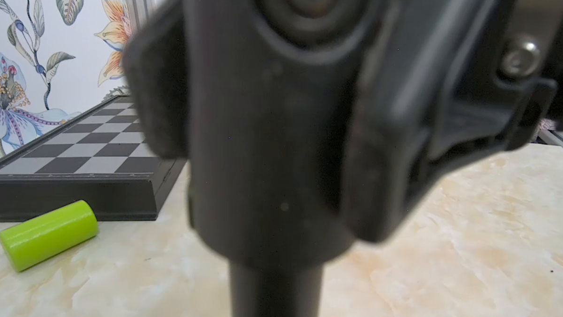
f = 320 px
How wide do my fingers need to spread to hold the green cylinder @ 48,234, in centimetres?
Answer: About 3.0 cm
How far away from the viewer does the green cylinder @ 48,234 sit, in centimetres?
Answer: About 23.1 cm
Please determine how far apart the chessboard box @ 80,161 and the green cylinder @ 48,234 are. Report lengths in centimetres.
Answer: About 9.5 cm
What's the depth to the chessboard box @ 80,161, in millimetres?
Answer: About 305 mm
